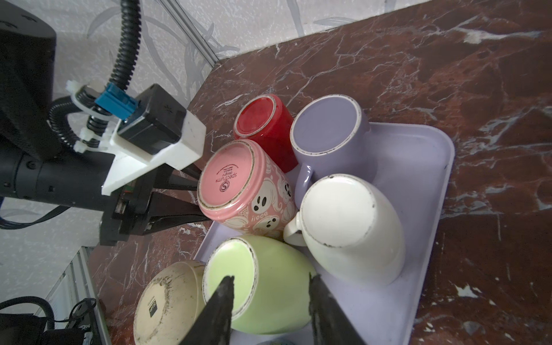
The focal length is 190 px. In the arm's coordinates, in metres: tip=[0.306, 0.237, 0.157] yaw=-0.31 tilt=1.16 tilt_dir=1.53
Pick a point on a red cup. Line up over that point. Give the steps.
Red cup: at (263, 121)
Going straight down, the gripper lands at: (340, 303)
Gap right in the image ≈ -0.037 m
Gap up in the image ≈ 0.188 m
Image right, in the arm's axes = (cos(yaw), sin(yaw)) = (cos(-0.31), sin(-0.31)) = (0.952, -0.305)
Image up, in the arm's axes = (-sin(yaw), cos(yaw)) = (0.305, 0.952)
Move = gap right · image right + gap up · image up = -0.037 · (0.952, -0.305) + 0.188 · (0.305, 0.952) = (0.022, 0.190) m
Goal = tip + move = (0.306, 0.237) + (0.022, 0.190) = (0.328, 0.427) m
Distance to move = √(0.022² + 0.190²) = 0.191 m
Lined up to begin with (within 0.02 m)? 0.191 ≥ 0.02, so no
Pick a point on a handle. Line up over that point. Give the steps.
Handle: at (307, 176)
Going straight down, the gripper lands at: (340, 303)
Gap right in the image ≈ 0.006 m (as if seen from straight overhead; perspective puts the point's pixel left of the landing spot)
Gap up in the image ≈ 0.101 m
Image right, in the arm's axes = (cos(yaw), sin(yaw)) = (cos(-0.31), sin(-0.31)) = (0.952, -0.305)
Image up, in the arm's axes = (-sin(yaw), cos(yaw)) = (0.305, 0.952)
Move = gap right · image right + gap up · image up = 0.006 · (0.952, -0.305) + 0.101 · (0.305, 0.952) = (0.037, 0.094) m
Goal = tip + move = (0.306, 0.237) + (0.037, 0.094) = (0.343, 0.331) m
Distance to move = √(0.037² + 0.094²) = 0.101 m
Lined up to begin with (within 0.02 m)? 0.101 ≥ 0.02, so no
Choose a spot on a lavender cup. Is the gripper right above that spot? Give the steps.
Lavender cup: at (330, 127)
Going straight down, the gripper lands at: (340, 303)
Gap right in the image ≈ 0.041 m (as if seen from straight overhead; perspective puts the point's pixel left of the landing spot)
Gap up in the image ≈ 0.133 m
Image right, in the arm's axes = (cos(yaw), sin(yaw)) = (cos(-0.31), sin(-0.31)) = (0.952, -0.305)
Image up, in the arm's axes = (-sin(yaw), cos(yaw)) = (0.305, 0.952)
Move = gap right · image right + gap up · image up = 0.041 · (0.952, -0.305) + 0.133 · (0.305, 0.952) = (0.080, 0.114) m
Goal = tip + move = (0.306, 0.237) + (0.080, 0.114) = (0.386, 0.351) m
Distance to move = √(0.080² + 0.114²) = 0.139 m
Lined up (within 0.02 m)? 0.139 ≥ 0.02, so no
